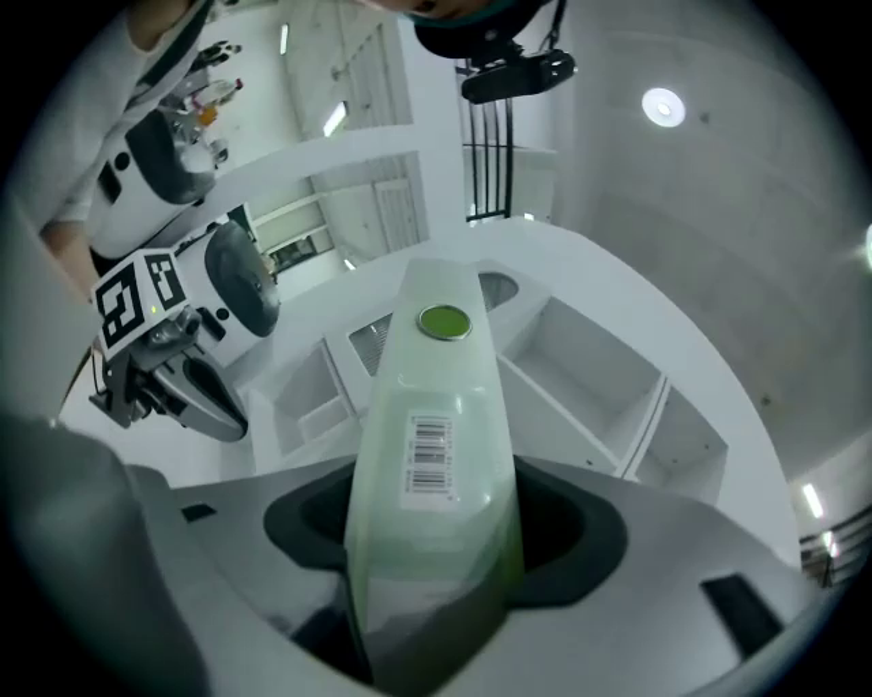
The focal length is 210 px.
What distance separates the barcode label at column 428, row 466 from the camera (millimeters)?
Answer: Approx. 76 mm.
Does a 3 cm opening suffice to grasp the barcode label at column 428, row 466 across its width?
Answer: Yes.
